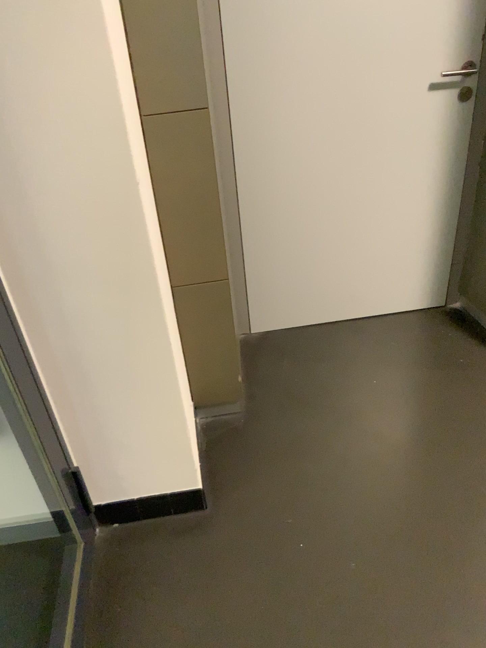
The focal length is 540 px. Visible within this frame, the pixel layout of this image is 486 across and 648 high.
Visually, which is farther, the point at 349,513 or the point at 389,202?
the point at 389,202

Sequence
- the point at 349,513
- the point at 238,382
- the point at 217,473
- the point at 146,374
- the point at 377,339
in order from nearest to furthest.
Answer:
the point at 146,374 → the point at 349,513 → the point at 217,473 → the point at 238,382 → the point at 377,339

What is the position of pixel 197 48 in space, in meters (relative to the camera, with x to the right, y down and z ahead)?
(-0.12, -0.70, 1.40)

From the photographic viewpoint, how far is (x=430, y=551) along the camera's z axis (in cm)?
149

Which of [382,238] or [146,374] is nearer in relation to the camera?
[146,374]

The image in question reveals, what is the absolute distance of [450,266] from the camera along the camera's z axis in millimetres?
2340

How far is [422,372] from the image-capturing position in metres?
2.11

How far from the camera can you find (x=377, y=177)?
6.83ft

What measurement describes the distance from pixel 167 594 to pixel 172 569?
0.24 feet

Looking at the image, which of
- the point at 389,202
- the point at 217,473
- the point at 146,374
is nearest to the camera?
the point at 146,374

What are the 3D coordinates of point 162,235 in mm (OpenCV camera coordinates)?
(-233, -238, 1575)

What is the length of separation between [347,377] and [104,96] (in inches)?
57.5

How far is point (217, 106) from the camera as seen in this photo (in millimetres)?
1869

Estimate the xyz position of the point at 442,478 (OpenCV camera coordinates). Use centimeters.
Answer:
(63, 50, 168)

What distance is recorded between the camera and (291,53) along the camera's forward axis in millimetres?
1798

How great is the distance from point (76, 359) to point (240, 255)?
1.03 metres

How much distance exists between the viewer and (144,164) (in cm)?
118

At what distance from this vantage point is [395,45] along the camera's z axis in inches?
72.1

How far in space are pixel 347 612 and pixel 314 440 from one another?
589 mm

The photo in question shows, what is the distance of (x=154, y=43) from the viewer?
4.22 ft

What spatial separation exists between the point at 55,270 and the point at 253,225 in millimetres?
1080

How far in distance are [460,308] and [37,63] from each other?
1.91 meters

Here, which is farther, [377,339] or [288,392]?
[377,339]
